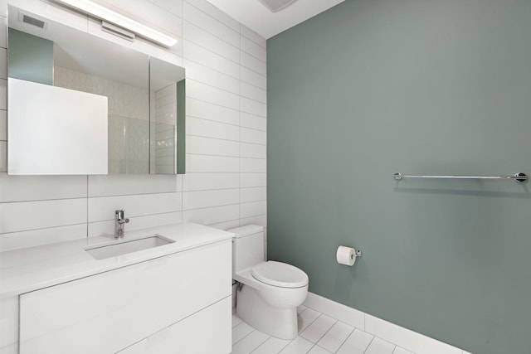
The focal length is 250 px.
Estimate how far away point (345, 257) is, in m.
1.85
